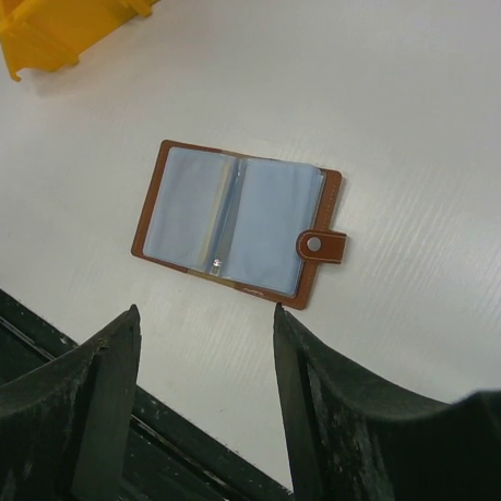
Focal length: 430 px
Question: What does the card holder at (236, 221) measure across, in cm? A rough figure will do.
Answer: roughly 10 cm

